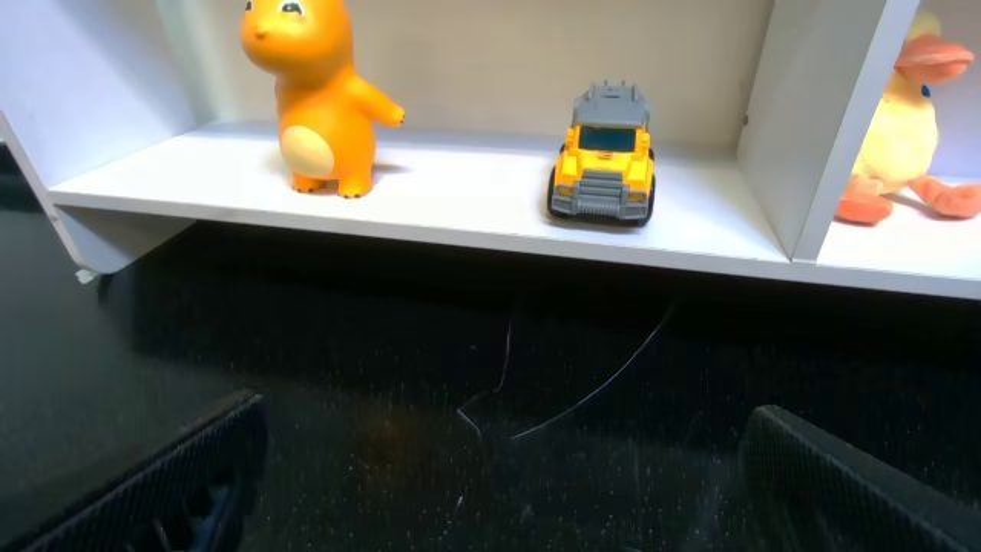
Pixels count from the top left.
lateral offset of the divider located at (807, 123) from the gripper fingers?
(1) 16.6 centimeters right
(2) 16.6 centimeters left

(1) 16.6 centimeters right

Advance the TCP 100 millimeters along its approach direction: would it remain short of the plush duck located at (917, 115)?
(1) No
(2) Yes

(2) Yes

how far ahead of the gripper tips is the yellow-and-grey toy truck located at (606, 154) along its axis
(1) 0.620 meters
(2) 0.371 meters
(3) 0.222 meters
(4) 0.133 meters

(3) 0.222 meters

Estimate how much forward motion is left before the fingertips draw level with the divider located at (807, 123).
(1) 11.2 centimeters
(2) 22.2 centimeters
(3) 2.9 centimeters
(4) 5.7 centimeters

(2) 22.2 centimeters

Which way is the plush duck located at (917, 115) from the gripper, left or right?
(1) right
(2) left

(1) right

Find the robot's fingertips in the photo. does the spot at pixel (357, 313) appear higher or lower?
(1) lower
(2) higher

(2) higher

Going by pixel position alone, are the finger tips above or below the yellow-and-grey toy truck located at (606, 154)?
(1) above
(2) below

(2) below

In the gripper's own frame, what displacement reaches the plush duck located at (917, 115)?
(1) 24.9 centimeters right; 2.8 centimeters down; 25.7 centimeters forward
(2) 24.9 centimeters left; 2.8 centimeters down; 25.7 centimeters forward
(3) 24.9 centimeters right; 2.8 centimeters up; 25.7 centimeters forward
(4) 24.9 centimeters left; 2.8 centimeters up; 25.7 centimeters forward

(3) 24.9 centimeters right; 2.8 centimeters up; 25.7 centimeters forward

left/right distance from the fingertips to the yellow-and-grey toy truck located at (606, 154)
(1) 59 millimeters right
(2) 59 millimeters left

(1) 59 millimeters right

